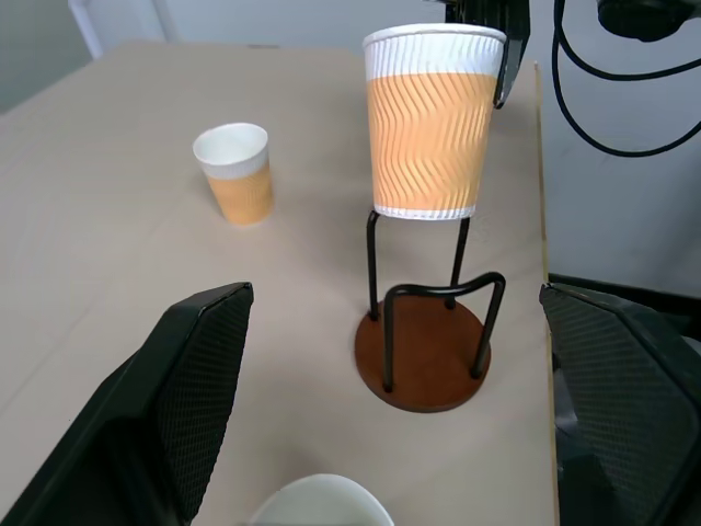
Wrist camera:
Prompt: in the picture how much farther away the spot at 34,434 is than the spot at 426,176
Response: 0.081 meters

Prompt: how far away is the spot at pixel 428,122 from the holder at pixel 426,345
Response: 0.173 meters

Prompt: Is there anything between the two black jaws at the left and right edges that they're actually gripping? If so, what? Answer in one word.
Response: Nothing

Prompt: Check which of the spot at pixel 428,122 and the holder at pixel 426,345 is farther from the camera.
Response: the holder

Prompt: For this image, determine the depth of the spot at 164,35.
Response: 0.978 meters

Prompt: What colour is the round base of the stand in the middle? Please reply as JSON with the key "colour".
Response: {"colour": "brown"}

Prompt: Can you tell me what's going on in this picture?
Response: A robot gripper's open black jaws frame a pale tabletop where a large paper cup sits above a small stand with black metal legs, with a smaller paper cup to the left and part of a white rounded object at the bottom edge.

